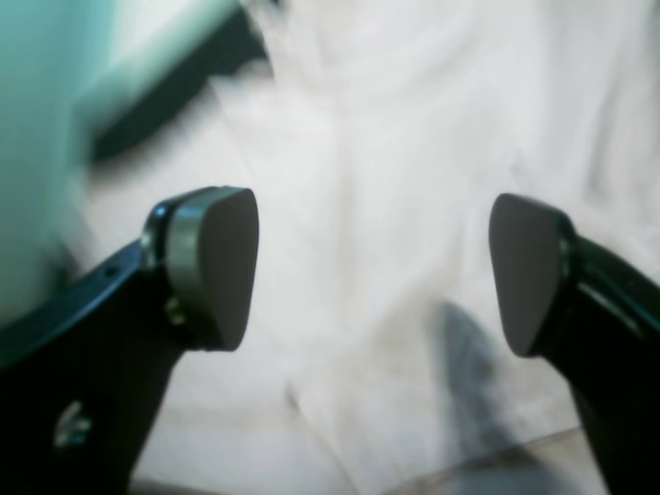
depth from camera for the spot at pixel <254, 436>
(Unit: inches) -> about 11.5 in
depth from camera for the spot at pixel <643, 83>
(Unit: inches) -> about 7.0 in
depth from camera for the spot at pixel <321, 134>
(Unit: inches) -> about 13.2 in
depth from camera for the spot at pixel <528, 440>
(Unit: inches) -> about 6.8 in
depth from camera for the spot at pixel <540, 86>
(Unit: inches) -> about 8.4 in
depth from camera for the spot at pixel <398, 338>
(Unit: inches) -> about 9.2 in
